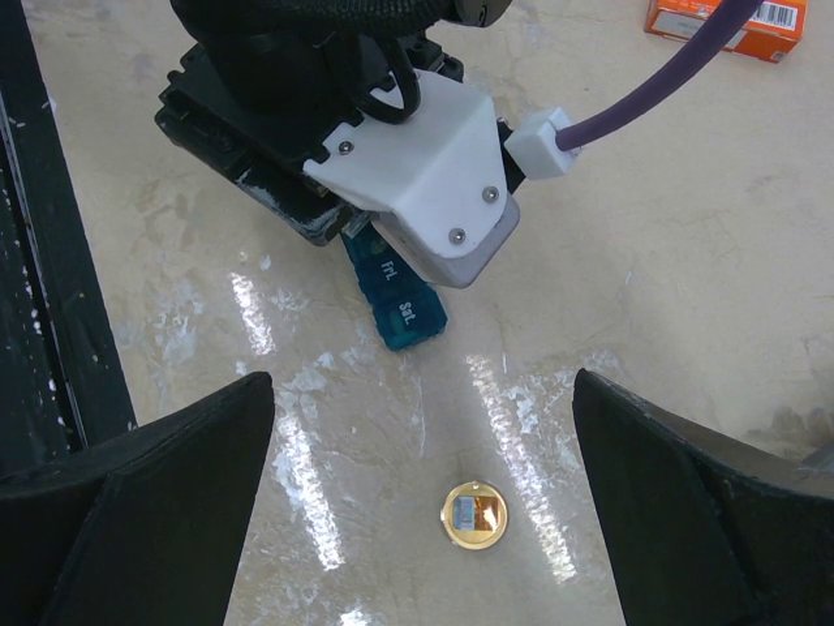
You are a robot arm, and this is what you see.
Along the line the hand is pointing, how far ahead of the fingertips does the small gold cap at x=472, y=515 lie? (in centimeters) Format: JSON
Answer: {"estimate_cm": 1.8}
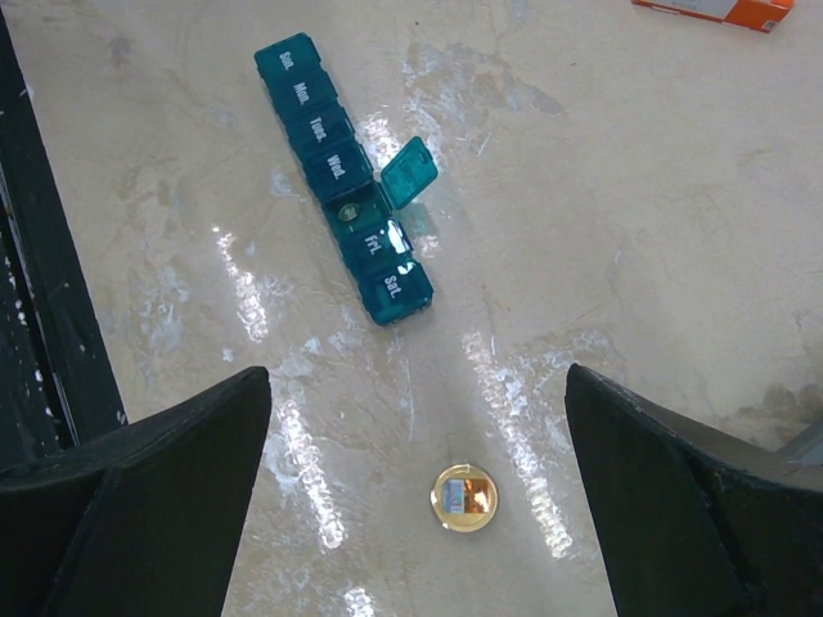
Along the line the hand is pointing, how far ahead of the fingertips does the containers at x=337, y=174 lie? (in centimeters) Format: JSON
Answer: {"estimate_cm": 18.5}
